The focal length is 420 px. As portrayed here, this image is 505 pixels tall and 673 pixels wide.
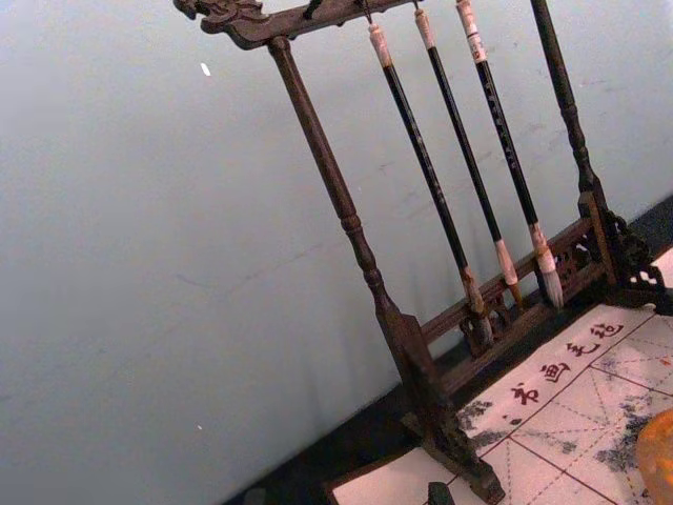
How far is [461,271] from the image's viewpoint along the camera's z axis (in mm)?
274

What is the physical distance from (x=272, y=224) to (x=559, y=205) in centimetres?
32.7

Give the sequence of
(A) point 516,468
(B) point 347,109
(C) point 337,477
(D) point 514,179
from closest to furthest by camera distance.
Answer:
(A) point 516,468 → (D) point 514,179 → (C) point 337,477 → (B) point 347,109

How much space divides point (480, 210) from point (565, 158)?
0.13m

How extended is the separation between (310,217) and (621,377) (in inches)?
10.02

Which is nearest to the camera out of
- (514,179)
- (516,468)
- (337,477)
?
(516,468)

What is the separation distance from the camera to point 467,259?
1.407ft

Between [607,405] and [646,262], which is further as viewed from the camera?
[646,262]

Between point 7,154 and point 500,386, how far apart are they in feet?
1.27

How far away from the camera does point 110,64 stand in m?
0.30

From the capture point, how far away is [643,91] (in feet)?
1.62

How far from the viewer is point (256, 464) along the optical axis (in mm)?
368

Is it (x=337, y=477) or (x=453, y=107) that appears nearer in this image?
(x=453, y=107)

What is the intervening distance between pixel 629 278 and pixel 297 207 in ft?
0.92

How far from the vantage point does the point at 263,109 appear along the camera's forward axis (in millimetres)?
338

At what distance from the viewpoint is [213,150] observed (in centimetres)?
32.8

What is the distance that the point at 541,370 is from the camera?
0.30 meters

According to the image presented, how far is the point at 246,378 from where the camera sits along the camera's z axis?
357mm

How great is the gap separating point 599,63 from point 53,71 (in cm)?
53.3

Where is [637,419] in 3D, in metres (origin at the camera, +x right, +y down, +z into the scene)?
(0.175, 0.101, 0.239)

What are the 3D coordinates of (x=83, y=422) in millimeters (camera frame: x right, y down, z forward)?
(-198, 137, 319)

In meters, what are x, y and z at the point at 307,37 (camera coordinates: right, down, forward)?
(-0.026, -0.176, 0.347)

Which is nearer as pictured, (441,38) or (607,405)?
(607,405)
